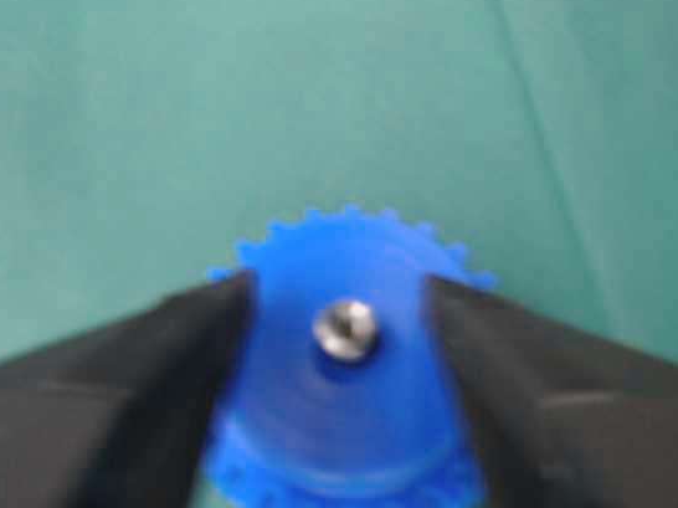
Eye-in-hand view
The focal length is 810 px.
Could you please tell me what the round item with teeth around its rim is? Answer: It is a blue gear.
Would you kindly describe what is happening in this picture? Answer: A blue toothed gear with a shiny metal piece at its center sits between two dark, blurry gripper fingers. Behind it is a plain green surface with a faint line or crease running down the right side.
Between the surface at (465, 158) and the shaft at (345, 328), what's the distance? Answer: The 3D distance between the surface at (465, 158) and the shaft at (345, 328) comes to 0.094 meters.
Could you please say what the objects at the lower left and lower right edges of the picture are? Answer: They are the dark, blurry fingers of a gripper.
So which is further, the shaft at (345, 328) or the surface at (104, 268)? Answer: Given the shaft at (345, 328) and the surface at (104, 268), the farther one from the lens is the surface at (104, 268).
